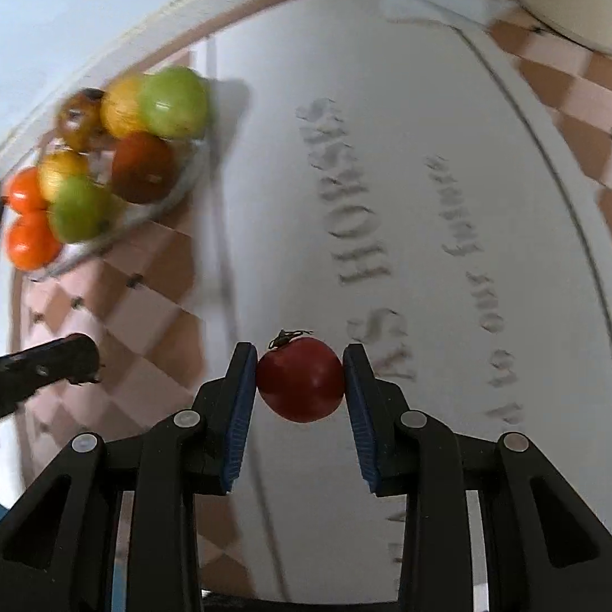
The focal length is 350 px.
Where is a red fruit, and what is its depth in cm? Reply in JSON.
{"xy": [299, 375], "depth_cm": 10.8}
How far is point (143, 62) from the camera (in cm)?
34.7
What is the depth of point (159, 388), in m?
0.217
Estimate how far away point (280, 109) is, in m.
0.245
